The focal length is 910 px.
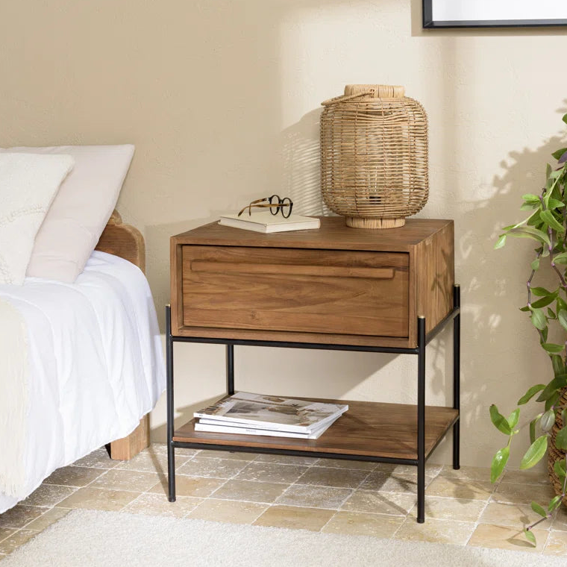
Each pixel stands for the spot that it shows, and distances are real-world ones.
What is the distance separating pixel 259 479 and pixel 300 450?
1.07 feet

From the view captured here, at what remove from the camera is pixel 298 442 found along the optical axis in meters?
2.23

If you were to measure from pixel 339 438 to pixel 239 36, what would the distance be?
3.77ft

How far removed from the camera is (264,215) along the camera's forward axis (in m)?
2.35

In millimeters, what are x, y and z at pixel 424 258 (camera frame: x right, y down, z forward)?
(322, -57, 2093)

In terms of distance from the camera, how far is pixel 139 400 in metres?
2.45

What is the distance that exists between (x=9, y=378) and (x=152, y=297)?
814 mm

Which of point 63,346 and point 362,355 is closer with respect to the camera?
point 63,346

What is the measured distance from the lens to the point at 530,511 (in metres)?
2.23

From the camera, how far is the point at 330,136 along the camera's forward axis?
2.27 meters

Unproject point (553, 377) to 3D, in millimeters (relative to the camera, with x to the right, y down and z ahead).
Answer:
(717, 248, 2421)

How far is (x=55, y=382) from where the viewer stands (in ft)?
6.87

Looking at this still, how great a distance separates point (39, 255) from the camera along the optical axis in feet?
7.81

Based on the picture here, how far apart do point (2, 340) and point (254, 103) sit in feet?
3.40

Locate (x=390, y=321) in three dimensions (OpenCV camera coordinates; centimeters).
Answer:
(24, 9, 208)

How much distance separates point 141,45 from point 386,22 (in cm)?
72

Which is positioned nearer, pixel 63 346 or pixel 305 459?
pixel 63 346

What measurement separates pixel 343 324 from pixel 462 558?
0.57 metres

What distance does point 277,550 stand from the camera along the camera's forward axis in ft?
6.59

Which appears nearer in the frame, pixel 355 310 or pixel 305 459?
pixel 355 310

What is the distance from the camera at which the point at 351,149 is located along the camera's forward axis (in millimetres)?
2222
